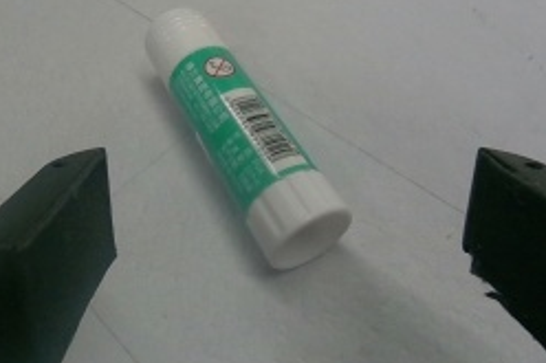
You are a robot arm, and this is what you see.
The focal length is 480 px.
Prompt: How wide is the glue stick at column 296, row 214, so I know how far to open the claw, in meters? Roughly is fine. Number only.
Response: 0.02

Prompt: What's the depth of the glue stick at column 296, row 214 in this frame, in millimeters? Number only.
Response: 120

